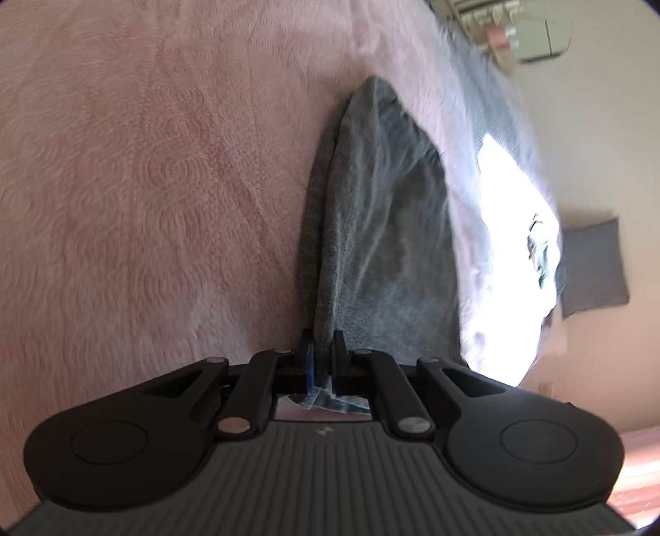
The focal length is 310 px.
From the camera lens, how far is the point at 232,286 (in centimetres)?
15.1

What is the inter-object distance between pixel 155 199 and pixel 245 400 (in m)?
0.101

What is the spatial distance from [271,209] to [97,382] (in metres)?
0.133

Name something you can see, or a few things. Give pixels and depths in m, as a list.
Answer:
- pink bedspread (164, 185): 0.127 m
- grey garment (383, 247): 0.255 m

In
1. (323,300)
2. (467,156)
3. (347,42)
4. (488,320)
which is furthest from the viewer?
(467,156)

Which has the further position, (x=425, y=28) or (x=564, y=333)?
(x=564, y=333)

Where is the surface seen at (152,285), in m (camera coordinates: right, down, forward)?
(-0.075, 0.009, 0.120)

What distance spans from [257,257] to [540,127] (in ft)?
6.081

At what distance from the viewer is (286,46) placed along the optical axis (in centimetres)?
21.1

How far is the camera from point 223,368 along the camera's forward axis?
8.8cm

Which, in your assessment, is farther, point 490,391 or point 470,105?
point 470,105

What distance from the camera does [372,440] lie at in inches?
2.18

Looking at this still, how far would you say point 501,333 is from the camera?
632mm

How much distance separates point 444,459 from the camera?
1.89 inches

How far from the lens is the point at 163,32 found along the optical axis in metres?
0.126

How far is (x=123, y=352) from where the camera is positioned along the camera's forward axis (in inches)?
4.18

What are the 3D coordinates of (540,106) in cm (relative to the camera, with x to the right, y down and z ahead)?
(126.6, -91.7, 127.0)

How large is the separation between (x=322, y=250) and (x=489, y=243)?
0.602m
